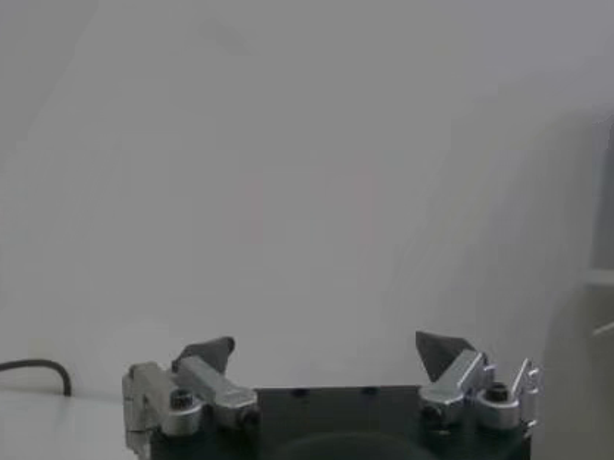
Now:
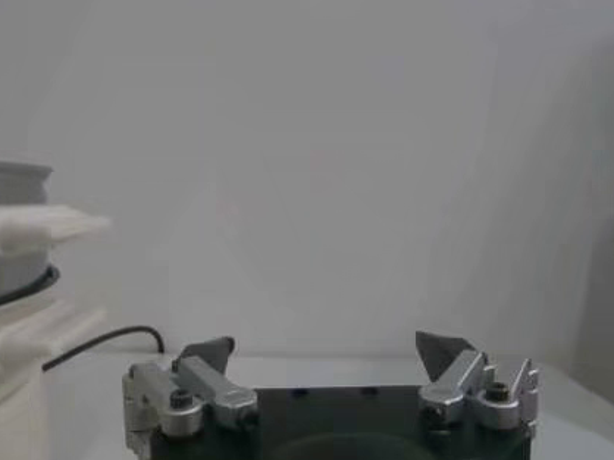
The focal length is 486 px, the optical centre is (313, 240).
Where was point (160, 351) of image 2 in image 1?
[67, 394]
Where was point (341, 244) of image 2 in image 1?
[288, 291]
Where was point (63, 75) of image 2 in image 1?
[3, 74]
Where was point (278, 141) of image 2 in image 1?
[231, 173]
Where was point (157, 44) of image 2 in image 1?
[114, 56]
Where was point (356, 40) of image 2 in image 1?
[324, 80]
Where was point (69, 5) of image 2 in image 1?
[23, 2]
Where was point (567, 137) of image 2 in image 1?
[530, 204]
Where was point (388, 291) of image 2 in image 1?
[334, 348]
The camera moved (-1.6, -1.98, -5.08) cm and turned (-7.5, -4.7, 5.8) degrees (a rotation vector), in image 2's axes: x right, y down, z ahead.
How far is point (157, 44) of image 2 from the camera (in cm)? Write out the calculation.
Match in image 1: (114, 56)
Lens distortion: small
Without the rotation = (114, 56) rotated by (7.5, 4.7, -5.8) degrees = (128, 7)
Disparity in y = 7 − 44 = -37 px
Pixels from centre = 7 − 240 = -233 px
Depth = (focal length × move down − pixels from centre × move ahead) ÷ disparity = (486 × (-1.98) − (-233) × (-5.08)) ÷ (-37) = (-962.28 − 1183.64) ÷ (-37) = -2145.92 ÷ (-37) = 58.0 cm
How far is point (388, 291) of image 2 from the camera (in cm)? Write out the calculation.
Match in image 1: (334, 348)
Lens distortion: small
Without the rotation = (334, 348) rotated by (7.5, 4.7, -5.8) degrees = (381, 279)
Disparity in y = 279 − 291 = -12 px
Pixels from centre = 279 − 240 = 39 px
Depth = (focal length × move down − pixels from centre × move ahead) ÷ disparity = (486 × (-1.98) − 39 × (-5.08)) ÷ (-12) = (-962.28 − (-198.12)) ÷ (-12) = -764.16 ÷ (-12) = 63.7 cm
